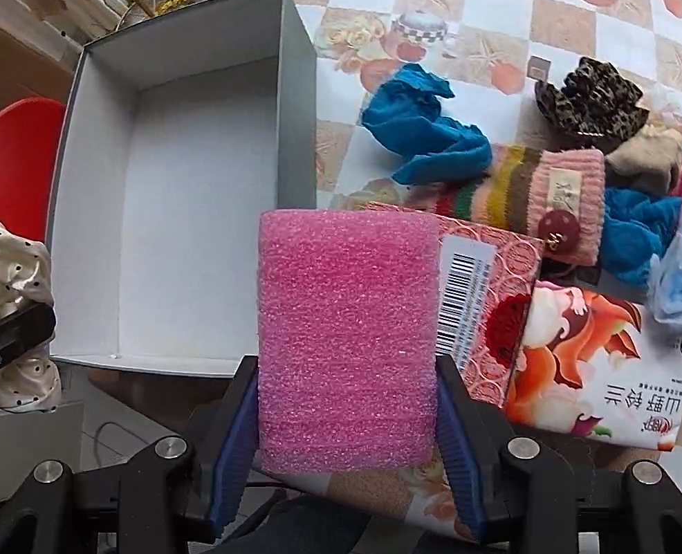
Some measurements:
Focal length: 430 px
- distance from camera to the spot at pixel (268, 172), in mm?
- 352 mm
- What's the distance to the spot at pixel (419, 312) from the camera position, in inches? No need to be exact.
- 4 in
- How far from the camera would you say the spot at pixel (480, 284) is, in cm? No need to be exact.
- 17 cm
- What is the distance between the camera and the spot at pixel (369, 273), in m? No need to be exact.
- 0.10 m
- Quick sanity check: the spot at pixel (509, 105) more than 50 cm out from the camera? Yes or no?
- no
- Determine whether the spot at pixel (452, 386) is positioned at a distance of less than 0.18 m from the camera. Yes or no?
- yes
